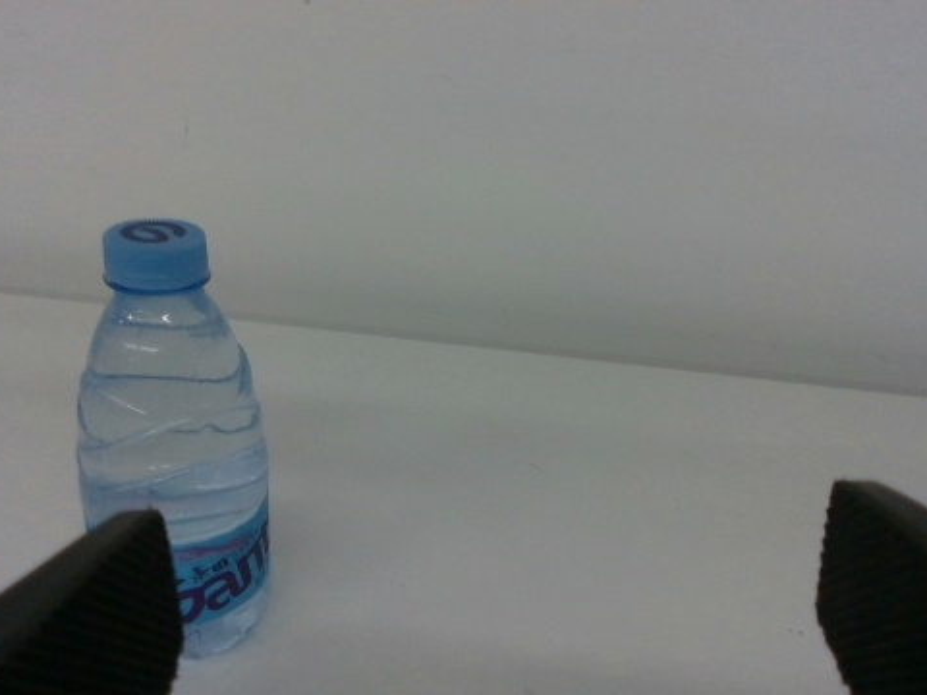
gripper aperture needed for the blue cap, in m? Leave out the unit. 0.030
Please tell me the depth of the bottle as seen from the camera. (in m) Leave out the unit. 0.292
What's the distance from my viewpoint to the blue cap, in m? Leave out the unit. 0.269
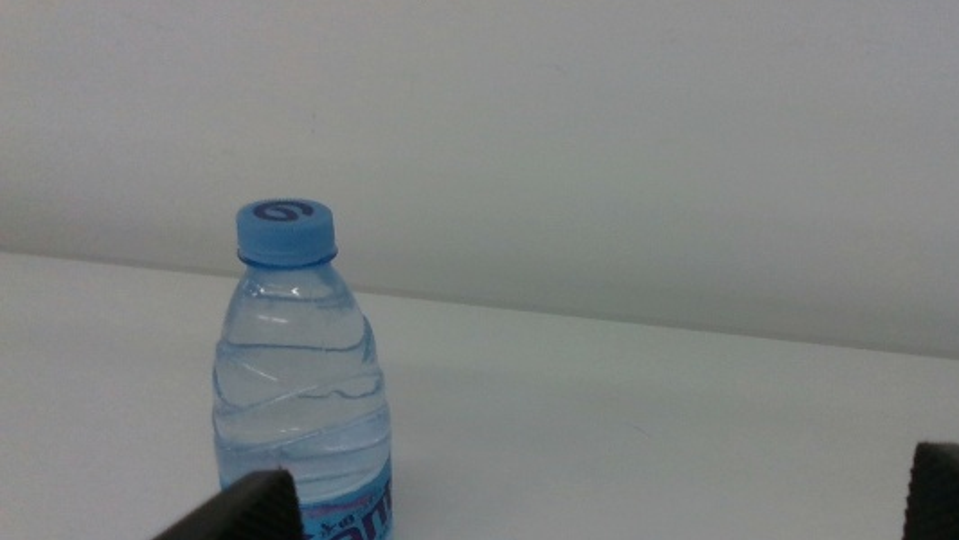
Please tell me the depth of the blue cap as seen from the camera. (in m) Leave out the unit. 0.269
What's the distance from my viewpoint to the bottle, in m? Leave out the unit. 0.291
